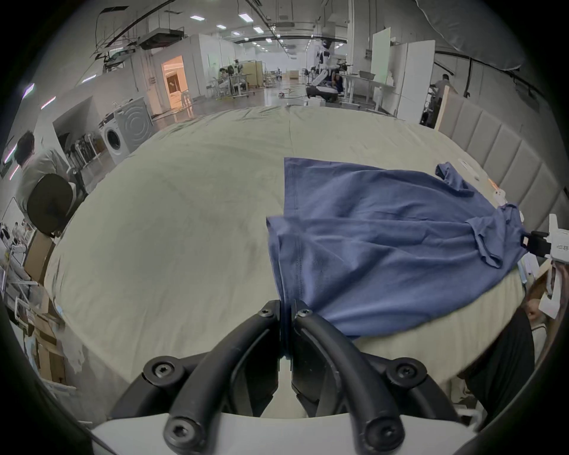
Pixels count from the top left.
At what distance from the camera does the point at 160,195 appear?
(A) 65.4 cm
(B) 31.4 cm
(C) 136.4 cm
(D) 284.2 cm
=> (B) 31.4 cm
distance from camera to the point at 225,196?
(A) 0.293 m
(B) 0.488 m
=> (A) 0.293 m
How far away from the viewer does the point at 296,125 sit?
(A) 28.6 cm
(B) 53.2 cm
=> (B) 53.2 cm
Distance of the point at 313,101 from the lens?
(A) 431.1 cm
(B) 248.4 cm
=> (B) 248.4 cm
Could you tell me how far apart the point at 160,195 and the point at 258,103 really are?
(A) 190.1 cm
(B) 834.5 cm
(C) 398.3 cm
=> (C) 398.3 cm
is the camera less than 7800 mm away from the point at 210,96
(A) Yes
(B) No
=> (A) Yes
